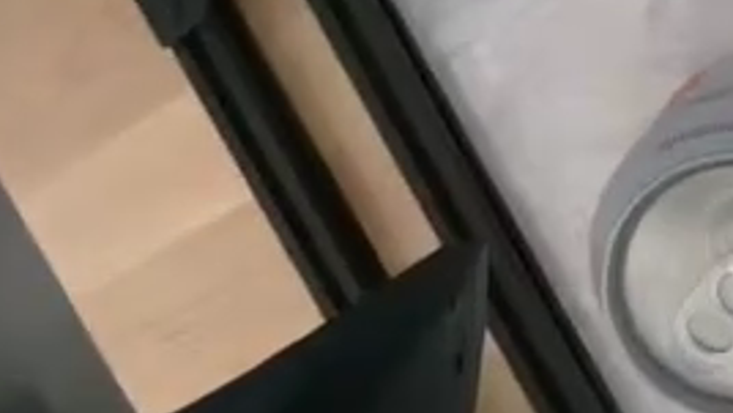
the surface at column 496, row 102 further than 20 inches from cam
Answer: No
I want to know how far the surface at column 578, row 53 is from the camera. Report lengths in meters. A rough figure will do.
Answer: About 0.28 meters from the camera.
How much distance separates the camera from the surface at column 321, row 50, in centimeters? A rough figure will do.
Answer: The depth is 32 centimeters.
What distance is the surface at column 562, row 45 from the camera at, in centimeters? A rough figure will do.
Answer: Approximately 28 centimeters.
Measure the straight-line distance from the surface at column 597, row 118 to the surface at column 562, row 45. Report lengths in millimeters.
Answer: About 27 millimeters apart.
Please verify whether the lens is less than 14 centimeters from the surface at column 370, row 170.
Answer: No
